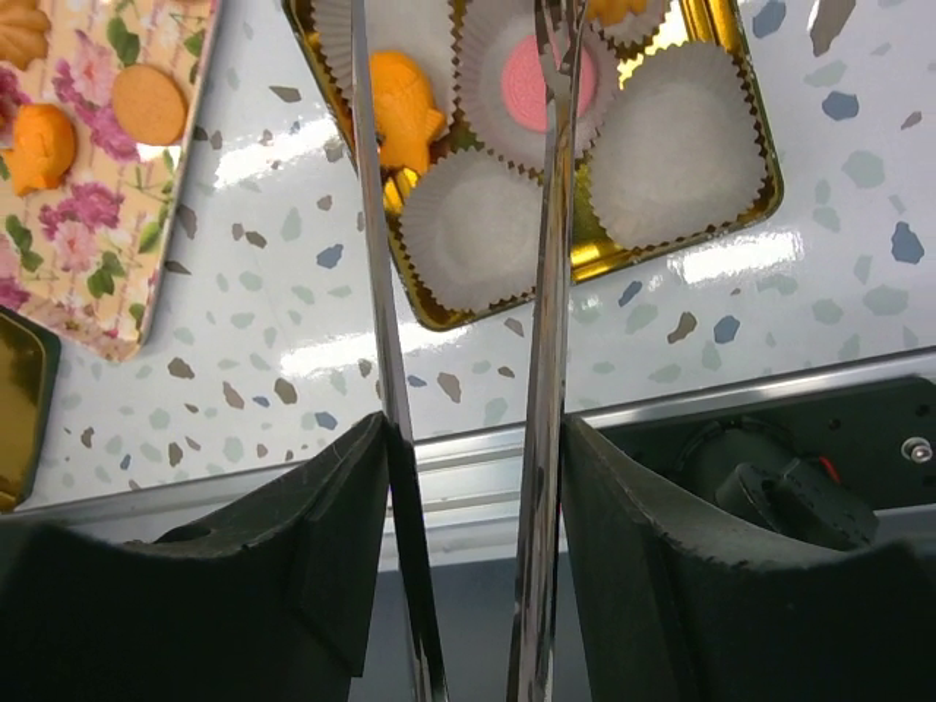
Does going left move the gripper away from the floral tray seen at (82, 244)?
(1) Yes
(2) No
(2) No
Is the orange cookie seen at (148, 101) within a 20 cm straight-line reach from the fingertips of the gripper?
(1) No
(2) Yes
(1) No
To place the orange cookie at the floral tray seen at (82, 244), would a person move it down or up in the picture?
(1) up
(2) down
(2) down
